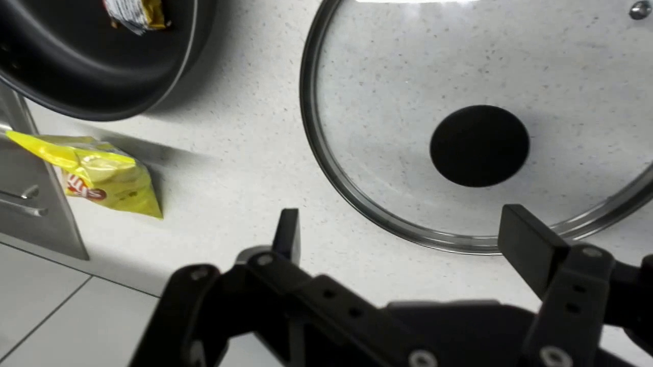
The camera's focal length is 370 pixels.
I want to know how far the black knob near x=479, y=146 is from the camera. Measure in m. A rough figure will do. 0.24m or so.
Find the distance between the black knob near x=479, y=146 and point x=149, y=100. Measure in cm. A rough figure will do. Looks like 26cm.
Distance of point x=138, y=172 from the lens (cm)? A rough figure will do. 38cm from the camera.
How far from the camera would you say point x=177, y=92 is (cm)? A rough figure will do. Roughly 37cm.
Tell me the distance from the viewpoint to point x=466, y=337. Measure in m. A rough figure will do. The camera is 0.09m from point x=466, y=337.
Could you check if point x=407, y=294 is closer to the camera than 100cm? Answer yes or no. yes
